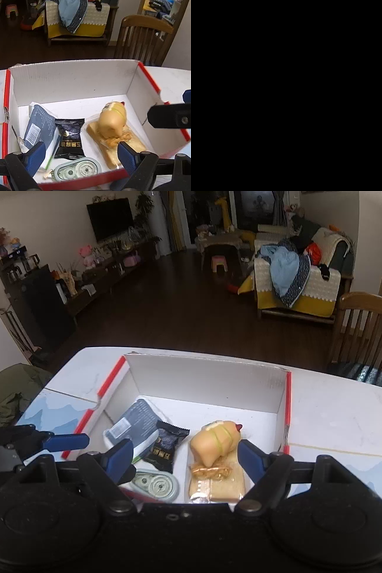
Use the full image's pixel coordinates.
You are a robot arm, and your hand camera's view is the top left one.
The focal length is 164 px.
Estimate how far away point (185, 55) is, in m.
0.91
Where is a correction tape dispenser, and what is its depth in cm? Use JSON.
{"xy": [78, 171], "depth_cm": 27.1}
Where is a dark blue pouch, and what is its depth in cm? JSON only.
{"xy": [40, 128], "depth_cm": 25.8}
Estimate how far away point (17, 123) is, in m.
0.30
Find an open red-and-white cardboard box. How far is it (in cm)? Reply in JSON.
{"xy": [70, 82], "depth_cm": 33.9}
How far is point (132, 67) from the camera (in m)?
0.35
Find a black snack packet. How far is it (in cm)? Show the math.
Location: (69, 139)
Opposite edges: (69, 118), (69, 160)
Apparent span = 160 − 118 = 42 px
Actual span ≈ 7.6 cm
Depth = focal length × actual span / apparent span = 164 × 7.6 / 42 = 29.7 cm
